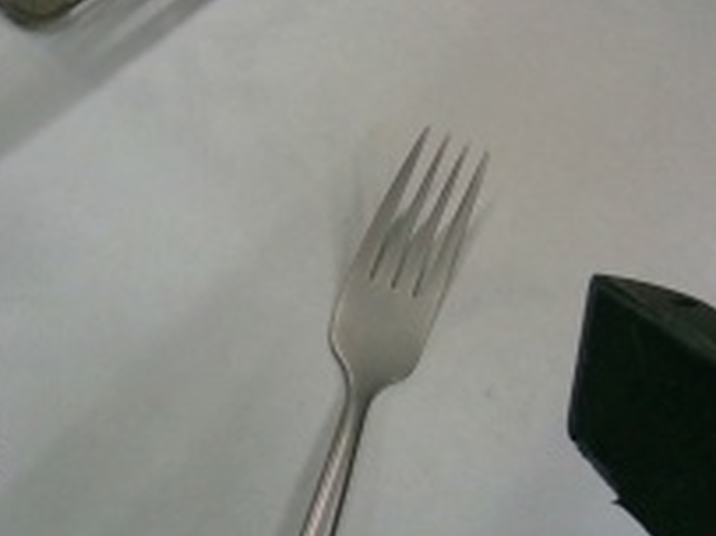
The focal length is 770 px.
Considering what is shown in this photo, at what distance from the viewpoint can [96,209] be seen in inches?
7.38

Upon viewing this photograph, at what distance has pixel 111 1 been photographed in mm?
217

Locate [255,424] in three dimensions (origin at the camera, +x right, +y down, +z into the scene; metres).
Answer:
(-0.024, 0.036, 0.176)

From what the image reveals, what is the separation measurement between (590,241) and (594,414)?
132 mm

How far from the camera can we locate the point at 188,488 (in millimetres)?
165

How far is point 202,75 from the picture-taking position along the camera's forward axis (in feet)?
0.704

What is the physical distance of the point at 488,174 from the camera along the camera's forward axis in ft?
0.741

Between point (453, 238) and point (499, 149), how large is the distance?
0.035 metres

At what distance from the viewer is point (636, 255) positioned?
0.745 ft

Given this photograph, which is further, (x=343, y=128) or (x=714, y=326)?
(x=343, y=128)

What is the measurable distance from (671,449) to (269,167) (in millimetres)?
140

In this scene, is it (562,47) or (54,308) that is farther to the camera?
(562,47)

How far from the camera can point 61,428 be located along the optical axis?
16.2 cm

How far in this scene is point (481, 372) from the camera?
0.651ft

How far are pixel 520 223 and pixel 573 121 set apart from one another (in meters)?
0.043

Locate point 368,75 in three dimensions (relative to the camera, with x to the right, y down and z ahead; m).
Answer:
(0.002, -0.057, 0.230)

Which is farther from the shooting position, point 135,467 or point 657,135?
point 657,135

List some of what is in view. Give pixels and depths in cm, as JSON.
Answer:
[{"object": "fork", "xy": [354, 386], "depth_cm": 18.7}]
